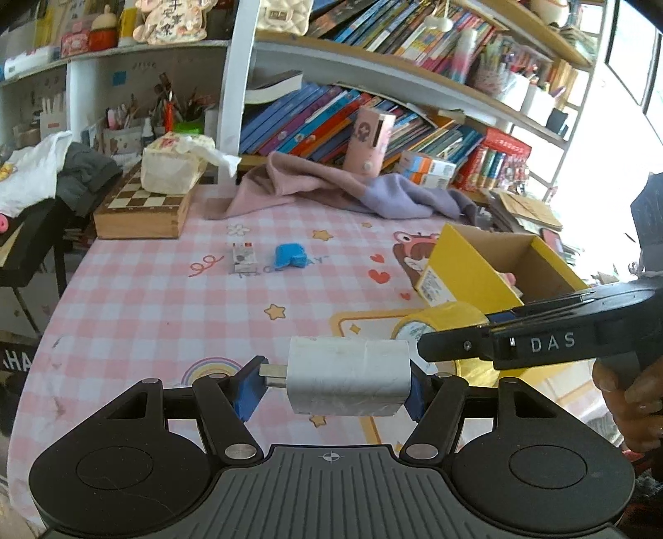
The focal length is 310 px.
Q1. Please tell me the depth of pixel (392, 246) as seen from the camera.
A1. Approximately 547mm.

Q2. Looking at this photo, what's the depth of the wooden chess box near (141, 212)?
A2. Approximately 386mm.

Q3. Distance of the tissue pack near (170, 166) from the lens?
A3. Approximately 398mm.

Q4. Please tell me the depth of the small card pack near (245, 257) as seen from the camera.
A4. Approximately 408mm.

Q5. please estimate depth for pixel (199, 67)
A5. Approximately 627mm.

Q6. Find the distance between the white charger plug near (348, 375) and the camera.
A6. Approximately 107mm.

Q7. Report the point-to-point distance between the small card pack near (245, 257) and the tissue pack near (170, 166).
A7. Approximately 191mm.

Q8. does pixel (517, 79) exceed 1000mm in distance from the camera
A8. Nope.

